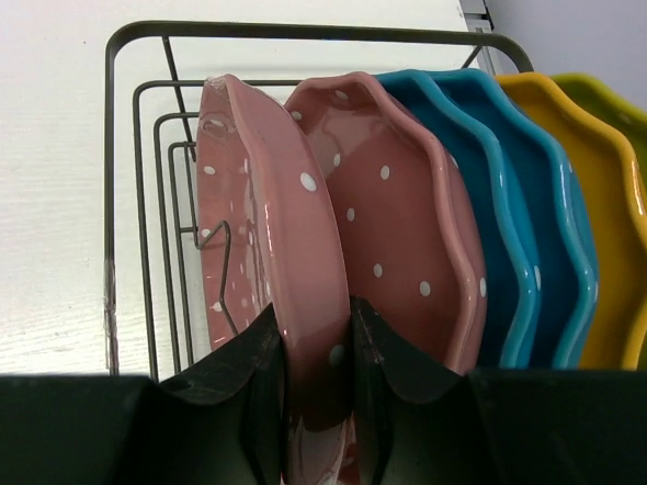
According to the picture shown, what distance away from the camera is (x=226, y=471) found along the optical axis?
60mm

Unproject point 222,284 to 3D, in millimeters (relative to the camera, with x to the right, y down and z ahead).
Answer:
(-59, 25, 251)

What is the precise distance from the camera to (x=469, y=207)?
0.146m

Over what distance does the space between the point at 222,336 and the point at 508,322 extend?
6.52 inches

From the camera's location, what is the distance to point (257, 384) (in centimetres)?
7.8

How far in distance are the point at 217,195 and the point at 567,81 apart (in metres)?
0.186

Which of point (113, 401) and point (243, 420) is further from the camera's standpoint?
point (243, 420)

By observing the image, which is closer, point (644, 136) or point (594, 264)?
point (594, 264)

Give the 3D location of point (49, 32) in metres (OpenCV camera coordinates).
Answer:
(-0.203, -0.155, 0.315)

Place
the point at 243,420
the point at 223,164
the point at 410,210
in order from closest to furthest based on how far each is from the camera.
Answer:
the point at 243,420 → the point at 410,210 → the point at 223,164

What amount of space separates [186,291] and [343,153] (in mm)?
169

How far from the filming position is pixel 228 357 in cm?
9.0

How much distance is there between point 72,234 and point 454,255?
0.257 meters

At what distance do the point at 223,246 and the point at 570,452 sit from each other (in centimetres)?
23.2

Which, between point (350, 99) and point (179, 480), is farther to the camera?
point (350, 99)

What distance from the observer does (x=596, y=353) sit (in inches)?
6.76

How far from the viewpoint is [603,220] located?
16.9 cm

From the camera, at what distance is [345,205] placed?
171 millimetres

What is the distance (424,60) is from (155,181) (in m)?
0.263

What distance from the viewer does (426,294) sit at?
0.140m

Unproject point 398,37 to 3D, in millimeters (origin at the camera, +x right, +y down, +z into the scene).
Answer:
(44, -119, 252)

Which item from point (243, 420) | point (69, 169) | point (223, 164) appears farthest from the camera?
point (69, 169)

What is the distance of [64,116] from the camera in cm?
30.2
